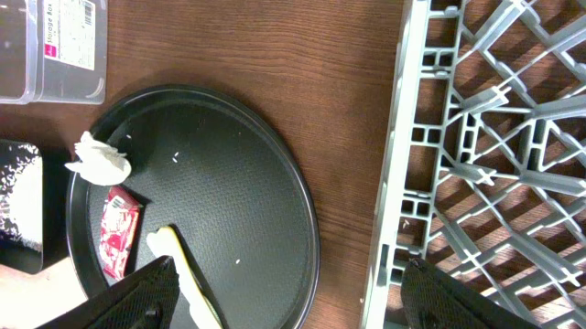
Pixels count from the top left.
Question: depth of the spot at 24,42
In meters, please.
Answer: The depth is 0.44 m.

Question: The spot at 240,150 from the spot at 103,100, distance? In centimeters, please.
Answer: The distance is about 22 cm.

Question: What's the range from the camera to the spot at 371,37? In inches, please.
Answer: Around 12 in.

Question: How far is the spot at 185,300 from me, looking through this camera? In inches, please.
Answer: 15 in, roughly.

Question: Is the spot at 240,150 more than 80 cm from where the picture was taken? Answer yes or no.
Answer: no

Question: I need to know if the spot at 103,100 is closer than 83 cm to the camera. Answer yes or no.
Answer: yes

